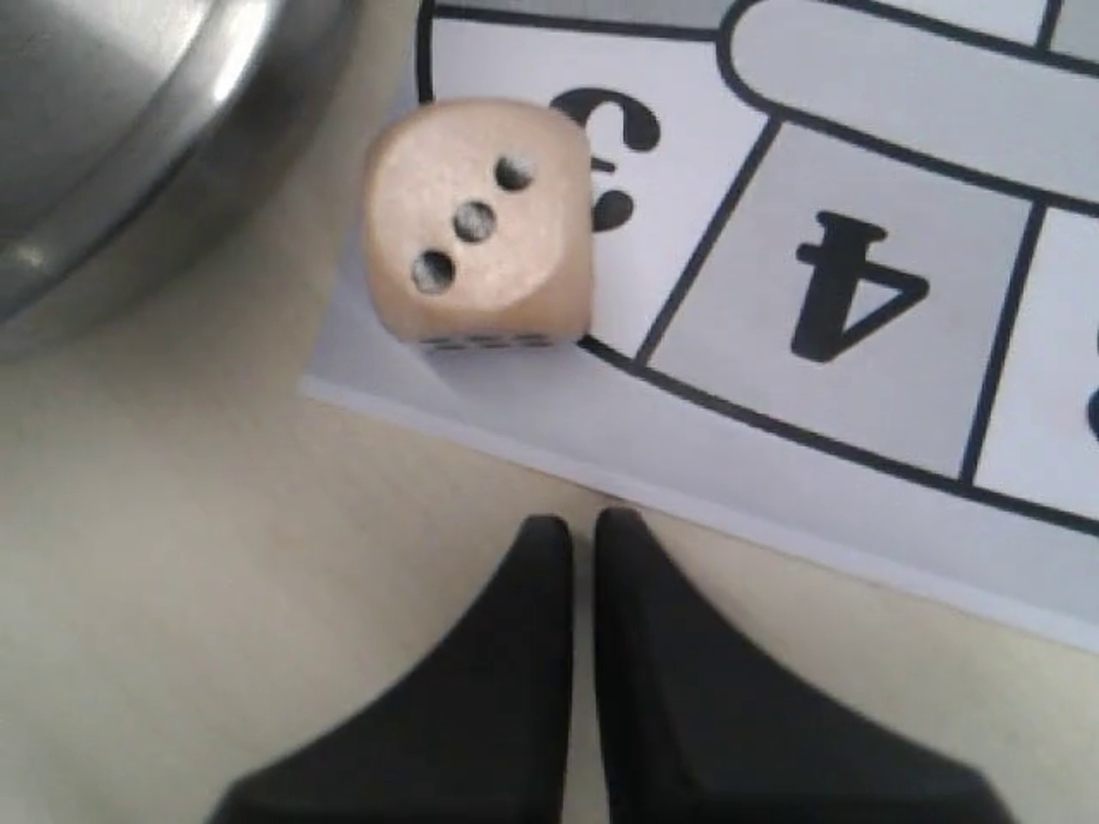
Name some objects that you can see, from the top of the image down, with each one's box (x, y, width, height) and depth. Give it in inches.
1. white paper number board: [304, 0, 795, 649]; 5.1 in
2. wooden die: [362, 100, 232, 248]; 4.2 in

